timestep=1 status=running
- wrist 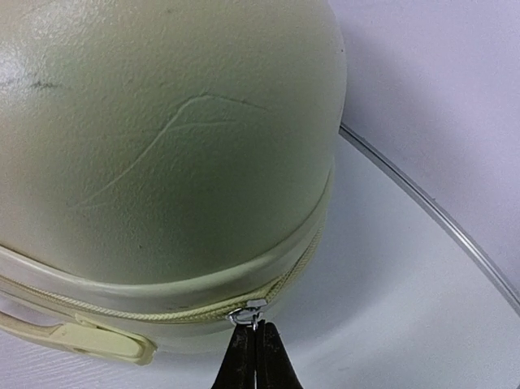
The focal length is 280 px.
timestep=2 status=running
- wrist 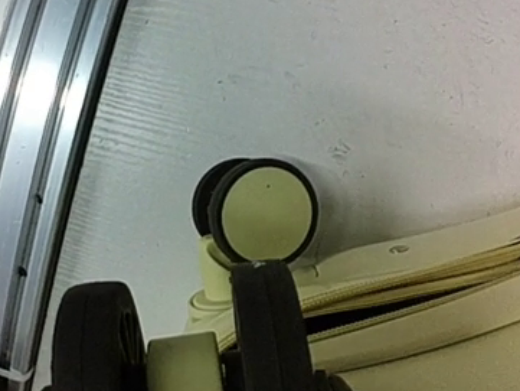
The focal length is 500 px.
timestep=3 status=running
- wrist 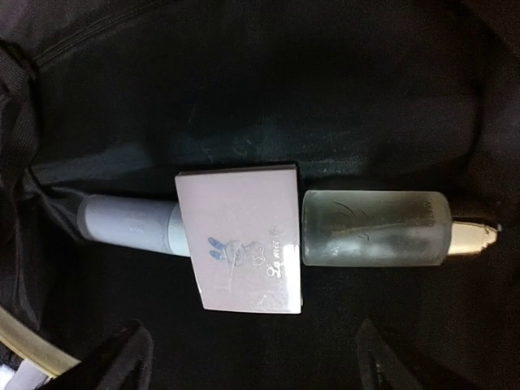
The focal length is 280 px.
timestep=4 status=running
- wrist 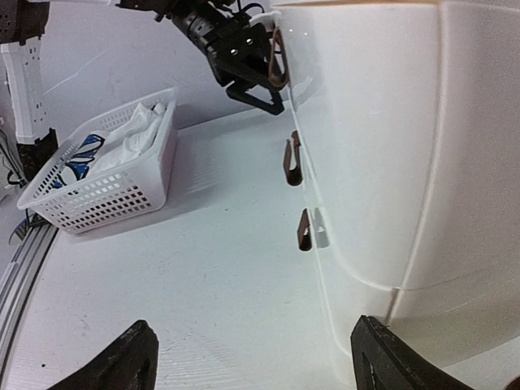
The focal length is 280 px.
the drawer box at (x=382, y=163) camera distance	0.058 meters
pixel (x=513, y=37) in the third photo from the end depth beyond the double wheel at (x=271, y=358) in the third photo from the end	0.202 meters
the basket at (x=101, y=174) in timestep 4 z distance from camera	0.322 meters
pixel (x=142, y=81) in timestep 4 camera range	0.573 meters
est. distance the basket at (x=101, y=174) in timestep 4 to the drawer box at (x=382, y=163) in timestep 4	0.346 meters
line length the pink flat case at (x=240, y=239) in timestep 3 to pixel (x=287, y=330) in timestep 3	0.063 meters
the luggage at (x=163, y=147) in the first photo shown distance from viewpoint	0.054 meters
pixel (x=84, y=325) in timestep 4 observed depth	0.263 meters
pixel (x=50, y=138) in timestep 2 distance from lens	0.262 meters
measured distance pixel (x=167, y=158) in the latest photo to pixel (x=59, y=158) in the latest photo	0.249 meters
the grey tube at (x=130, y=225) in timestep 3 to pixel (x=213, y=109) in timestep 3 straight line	0.088 meters
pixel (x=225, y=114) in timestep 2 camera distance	0.279 meters
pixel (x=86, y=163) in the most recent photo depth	0.469 meters
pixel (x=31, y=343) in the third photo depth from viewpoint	0.151 meters
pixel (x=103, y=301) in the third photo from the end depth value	0.094 meters
